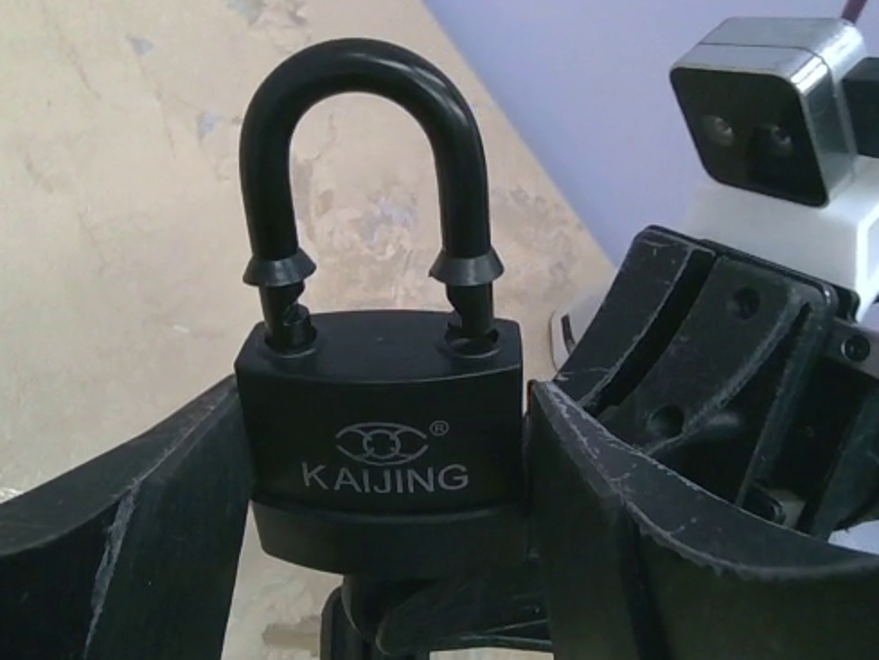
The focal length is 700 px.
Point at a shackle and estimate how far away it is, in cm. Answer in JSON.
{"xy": [353, 65], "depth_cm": 10.5}
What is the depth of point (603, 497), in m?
0.09
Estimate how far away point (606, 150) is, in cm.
71.0
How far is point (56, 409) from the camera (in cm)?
33.5
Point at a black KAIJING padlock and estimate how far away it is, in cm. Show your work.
Pixel: (385, 412)
Edges: (263, 311), (492, 307)
Size in the image = √((492 - 263)² + (311 - 307)²) = 229 px
Physical size ≈ 4.1 cm
Distance from the camera = focal length · physical size / size in the image = 700 · 4.1 / 229 = 12.5 cm
